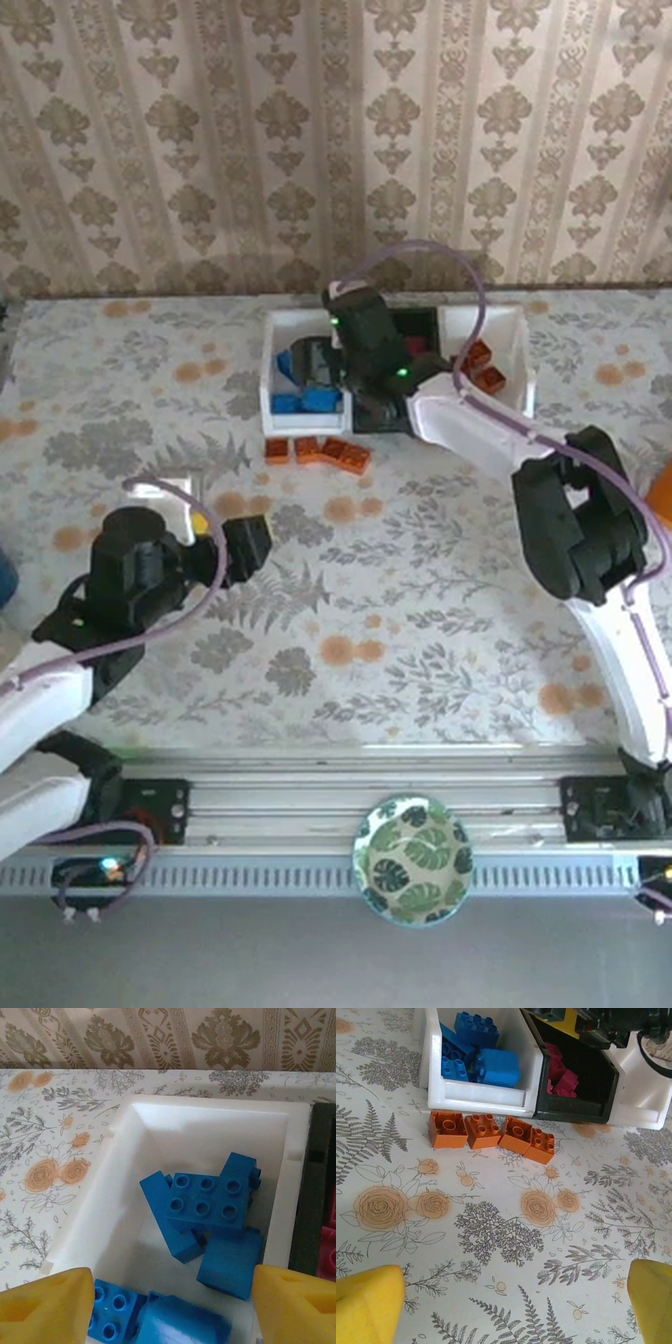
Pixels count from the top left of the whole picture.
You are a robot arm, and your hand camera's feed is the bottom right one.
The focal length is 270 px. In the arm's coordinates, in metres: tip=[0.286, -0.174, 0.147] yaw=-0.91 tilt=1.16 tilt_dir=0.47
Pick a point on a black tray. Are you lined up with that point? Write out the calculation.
Black tray: pixel (574, 1114)
Going straight down, the gripper lands at: (440, 1333)
Offset right in the picture ≈ 0.124 m
Offset up in the picture ≈ 0.246 m
Picture right, in the arm's axes = (cos(yaw), sin(yaw)) = (cos(-0.91), sin(-0.91)) = (0.614, -0.790)
Picture up, in the arm's axes = (-sin(yaw), cos(yaw)) = (0.790, 0.614)
Move = offset right × picture right + offset up × picture up = 0.124 × (0.614, -0.790) + 0.246 × (0.790, 0.614) = (0.270, 0.053) m
Goal = tip + move = (0.286, -0.174) + (0.270, 0.053) = (0.556, -0.121) m
Distance to move = √(0.270² + 0.053²) = 0.275 m
Lined up (within 0.02 m)? 0.275 ≥ 0.02, so no
